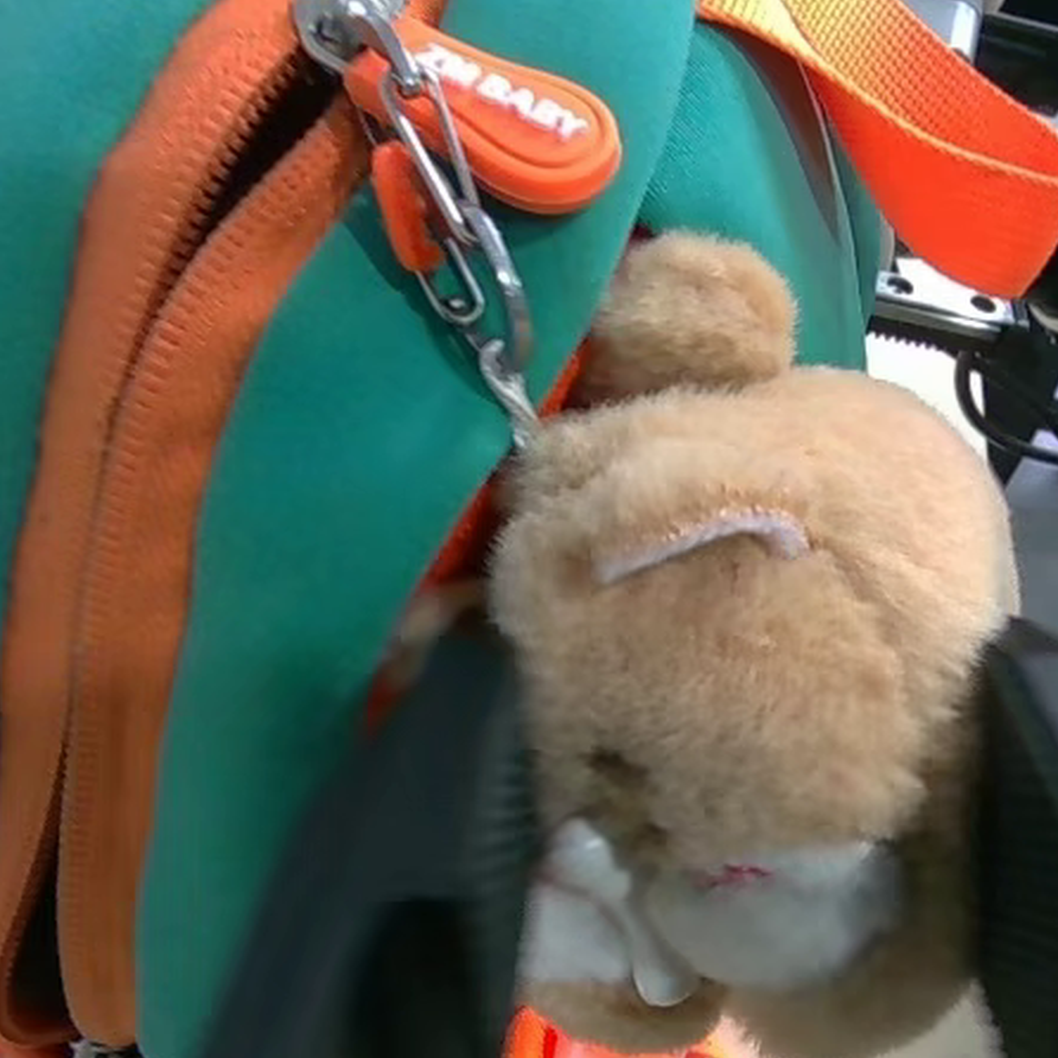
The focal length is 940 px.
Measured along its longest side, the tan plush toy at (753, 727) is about 8 cm.
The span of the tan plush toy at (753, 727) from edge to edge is 4 cm.
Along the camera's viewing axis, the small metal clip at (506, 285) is 8 cm out.
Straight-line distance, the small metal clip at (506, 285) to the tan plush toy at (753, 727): 4 cm.
